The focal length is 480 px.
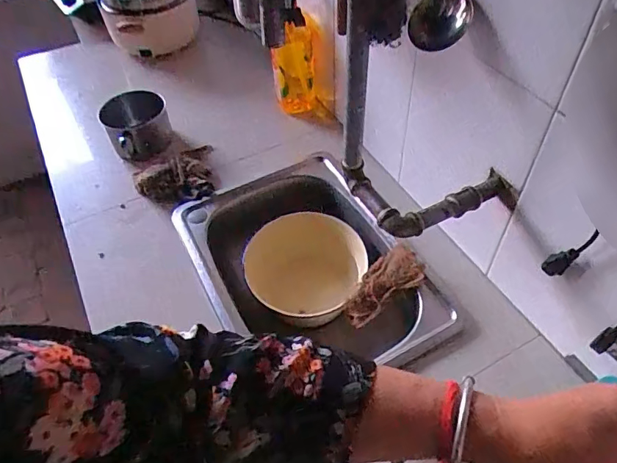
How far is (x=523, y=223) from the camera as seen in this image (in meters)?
0.664

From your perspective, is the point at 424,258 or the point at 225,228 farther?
the point at 225,228

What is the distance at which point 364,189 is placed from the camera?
0.666m

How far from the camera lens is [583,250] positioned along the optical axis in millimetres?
588

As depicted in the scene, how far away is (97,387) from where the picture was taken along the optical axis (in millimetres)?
273

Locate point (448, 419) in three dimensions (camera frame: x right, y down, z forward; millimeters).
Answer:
(87, 117, 296)

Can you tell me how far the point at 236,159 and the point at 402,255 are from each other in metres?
0.434

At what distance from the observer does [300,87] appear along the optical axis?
1096mm

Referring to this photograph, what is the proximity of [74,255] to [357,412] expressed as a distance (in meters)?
0.736

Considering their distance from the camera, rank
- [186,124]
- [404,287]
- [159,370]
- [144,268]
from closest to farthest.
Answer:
1. [159,370]
2. [404,287]
3. [144,268]
4. [186,124]

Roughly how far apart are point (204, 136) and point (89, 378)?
115.1 cm

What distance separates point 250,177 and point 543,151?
1.889 feet

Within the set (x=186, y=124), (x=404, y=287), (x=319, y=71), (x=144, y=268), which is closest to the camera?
(x=404, y=287)

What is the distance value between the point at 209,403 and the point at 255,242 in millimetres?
636

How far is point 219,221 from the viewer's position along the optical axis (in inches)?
36.00

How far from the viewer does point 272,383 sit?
31.2 centimetres

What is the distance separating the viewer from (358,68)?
0.561 metres

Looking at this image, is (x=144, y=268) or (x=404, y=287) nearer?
(x=404, y=287)

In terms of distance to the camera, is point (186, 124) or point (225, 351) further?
point (186, 124)

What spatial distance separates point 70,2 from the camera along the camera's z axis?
1290 mm

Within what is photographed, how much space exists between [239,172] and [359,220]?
27.5 cm

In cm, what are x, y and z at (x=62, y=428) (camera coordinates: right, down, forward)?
(-12.8, 10.2, 25.4)

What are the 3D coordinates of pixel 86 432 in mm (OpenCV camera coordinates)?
(-119, 108, 262)
